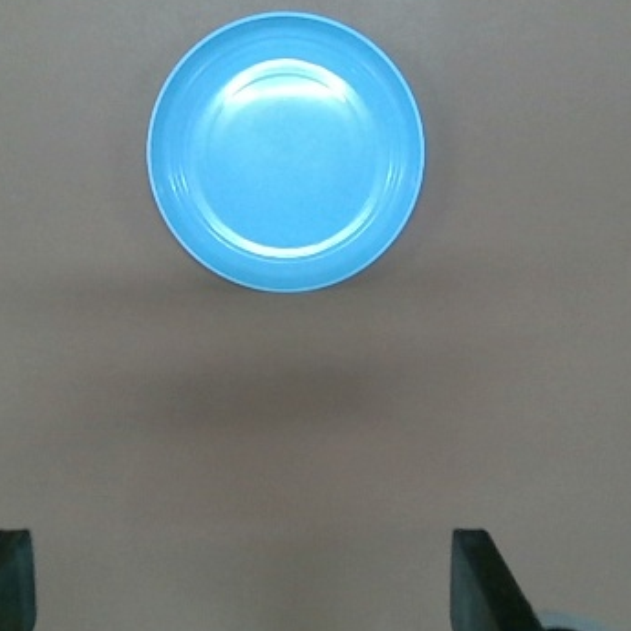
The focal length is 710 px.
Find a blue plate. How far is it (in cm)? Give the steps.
Position in the image: (286, 154)
Edge pixels: (286, 13), (286, 291)
Span in the image = 291 - 13 = 278 px
Real span ~ 19.7 cm
Depth = focal length * real span / span in the image = 710 * 19.7 / 278 = 50.3 cm
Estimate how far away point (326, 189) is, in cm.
52.8
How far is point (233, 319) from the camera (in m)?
0.554
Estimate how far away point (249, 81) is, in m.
0.511
